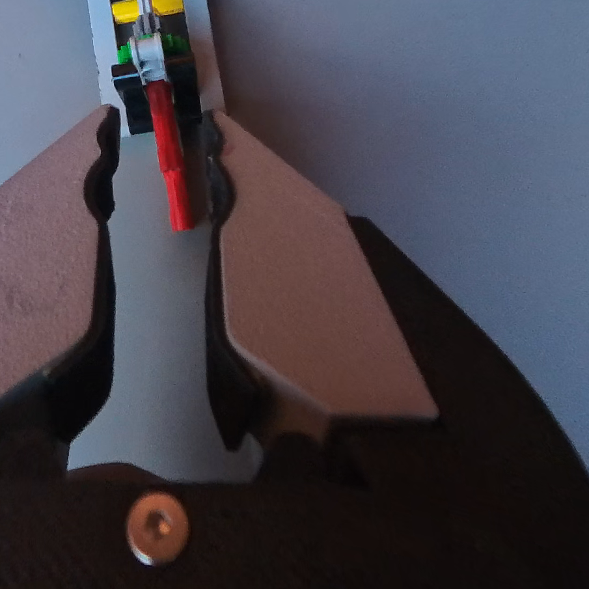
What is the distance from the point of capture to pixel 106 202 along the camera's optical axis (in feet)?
0.34

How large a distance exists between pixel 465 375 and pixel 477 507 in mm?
17

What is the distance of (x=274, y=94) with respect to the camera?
175 mm

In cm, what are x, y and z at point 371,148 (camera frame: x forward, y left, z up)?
(18.4, -2.5, 5.2)

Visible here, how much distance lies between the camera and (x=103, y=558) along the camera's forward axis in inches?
2.07

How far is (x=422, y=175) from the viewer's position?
0.19 metres

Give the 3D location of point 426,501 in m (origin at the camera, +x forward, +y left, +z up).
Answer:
(0.068, -0.012, -0.020)

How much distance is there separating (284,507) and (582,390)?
0.546 feet

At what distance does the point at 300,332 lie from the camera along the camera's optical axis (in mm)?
80

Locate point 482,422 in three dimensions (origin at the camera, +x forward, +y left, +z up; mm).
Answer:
(76, -21, -13)

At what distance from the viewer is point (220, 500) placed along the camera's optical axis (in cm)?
5.8

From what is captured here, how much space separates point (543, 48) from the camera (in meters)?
0.20

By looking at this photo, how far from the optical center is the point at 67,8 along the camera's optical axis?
6.10 inches

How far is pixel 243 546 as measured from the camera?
56mm
